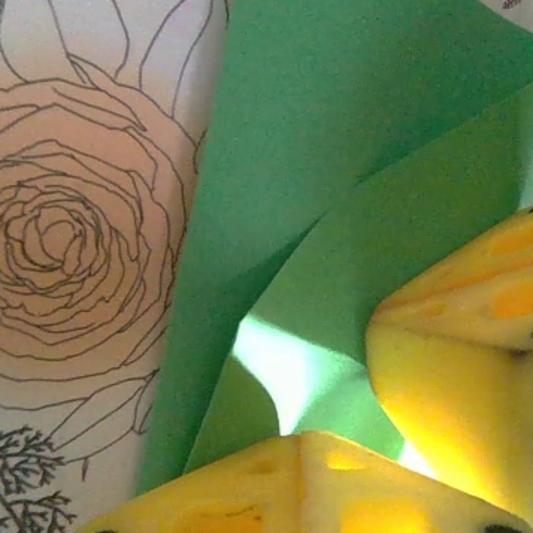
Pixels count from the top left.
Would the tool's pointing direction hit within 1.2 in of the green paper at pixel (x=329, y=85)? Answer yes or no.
no
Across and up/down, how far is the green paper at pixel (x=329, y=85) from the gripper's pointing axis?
right 0.2 in; up 2.2 in
